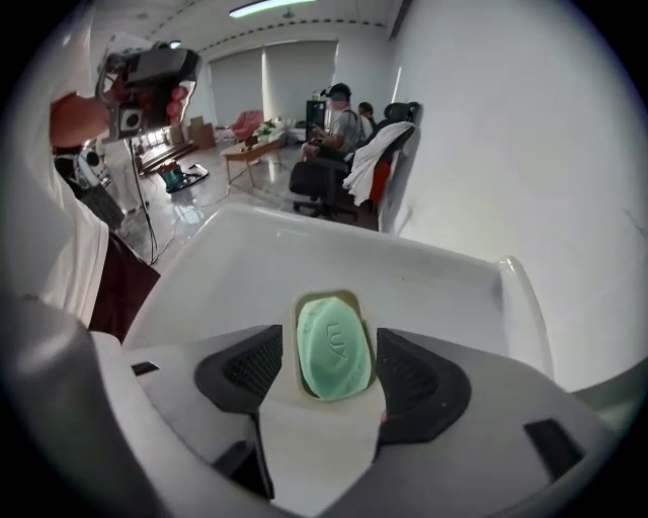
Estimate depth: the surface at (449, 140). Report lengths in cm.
Approximately 38.5 cm.
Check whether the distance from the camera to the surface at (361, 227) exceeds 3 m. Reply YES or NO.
NO
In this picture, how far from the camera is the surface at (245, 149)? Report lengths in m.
1.469 m or so.
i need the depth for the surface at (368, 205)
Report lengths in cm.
Looks like 161.8 cm.
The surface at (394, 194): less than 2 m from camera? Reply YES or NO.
YES
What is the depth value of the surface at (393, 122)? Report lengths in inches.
Around 30.8 in.
